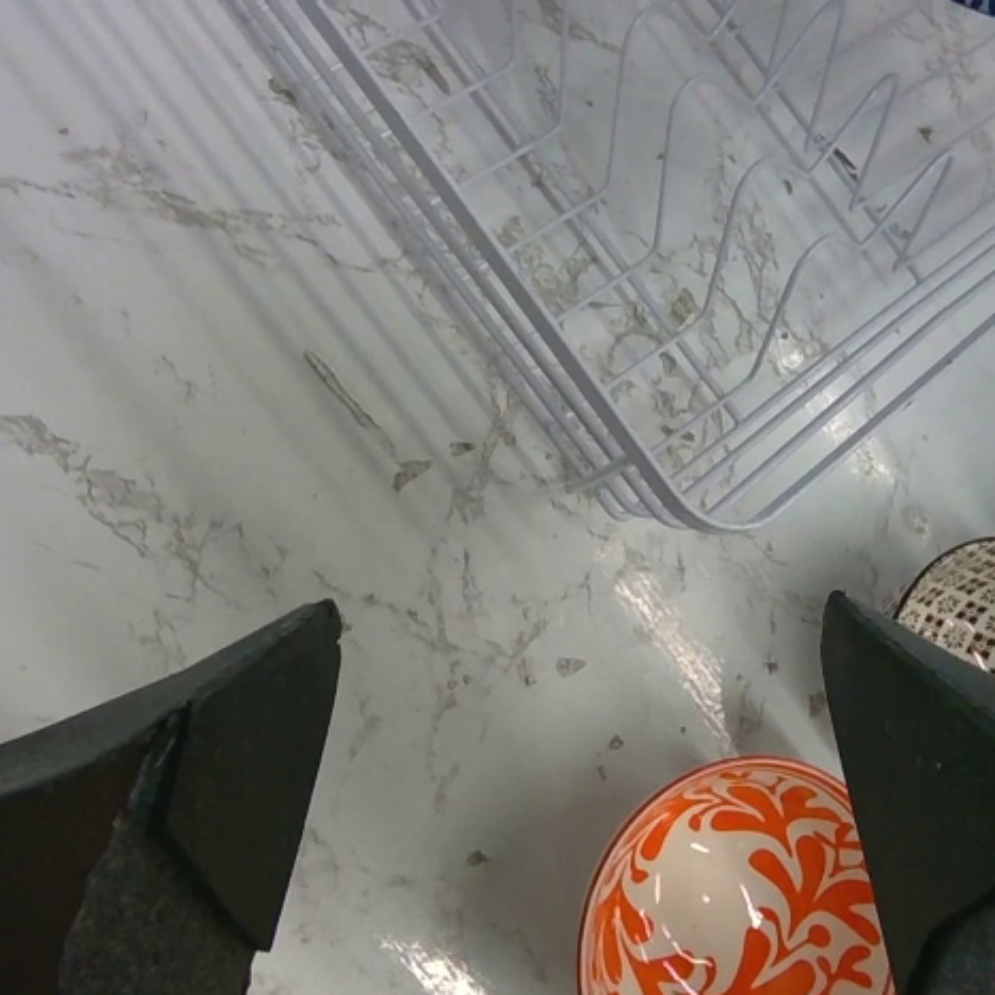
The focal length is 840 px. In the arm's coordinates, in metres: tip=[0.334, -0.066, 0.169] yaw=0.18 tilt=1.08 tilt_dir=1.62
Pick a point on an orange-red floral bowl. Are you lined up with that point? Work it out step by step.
Orange-red floral bowl: at (744, 906)
Going straight down, the gripper lands at: (480, 644)
Gap right in the image ≈ 0.091 m
Gap up in the image ≈ -0.092 m
Image right, in the arm's axes = (cos(yaw), sin(yaw)) = (cos(0.18), sin(0.18)) = (0.984, 0.179)
Image up, in the arm's axes = (-sin(yaw), cos(yaw)) = (-0.179, 0.984)
Move = gap right × image right + gap up × image up = 0.091 × (0.984, 0.179) + (-0.092) × (-0.179, 0.984) = (0.106, -0.074) m
New position = tip + move = (0.334, -0.066) + (0.106, -0.074) = (0.440, -0.140) m
Distance to move = √(0.106² + (-0.074)²) = 0.129 m
Lined up (within 0.02 m)? 0.129 ≥ 0.02, so no
